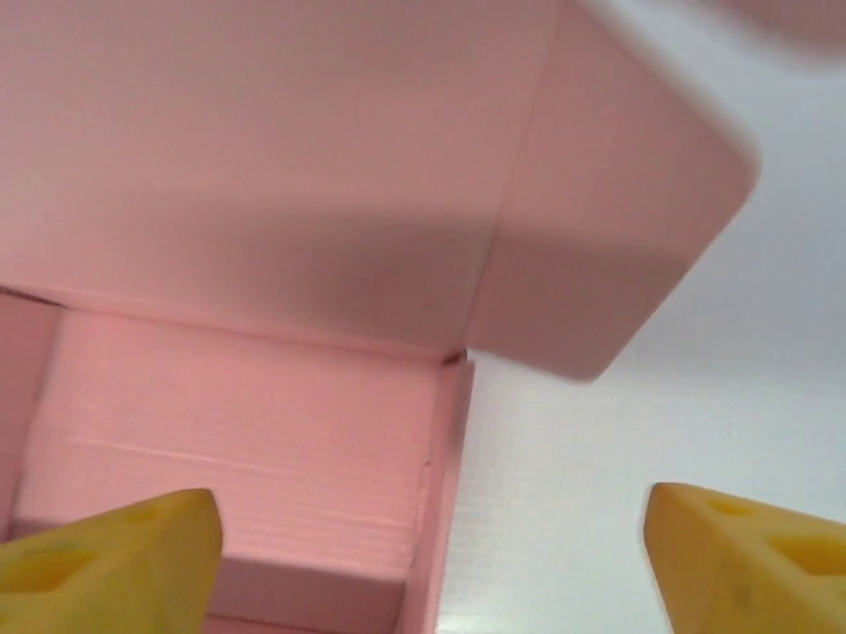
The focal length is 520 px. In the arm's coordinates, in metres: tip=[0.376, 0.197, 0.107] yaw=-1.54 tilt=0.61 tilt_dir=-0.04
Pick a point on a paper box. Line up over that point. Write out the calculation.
Paper box: pixel (265, 436)
Spot straight below the gripper: (418, 457)
Offset right in the picture: about -0.053 m
Offset up in the picture: about 0.008 m
Picture right, in the arm's axes = (cos(yaw), sin(yaw)) = (cos(-1.54), sin(-1.54)) = (0.031, -1.000)
Picture up, in the arm's axes = (-sin(yaw), cos(yaw)) = (1.000, 0.031)
Move = offset right * picture right + offset up * picture up = -0.053 * (0.031, -1.000) + 0.008 * (1.000, 0.031) = (0.006, 0.053) m
New position = tip + move = (0.376, 0.197) + (0.006, 0.053) = (0.382, 0.250) m
Distance to move = sqrt(0.006^2 + 0.053^2) = 0.053 m
Lined up before the move (within 0.02 m)? 0.053 >= 0.02, so no
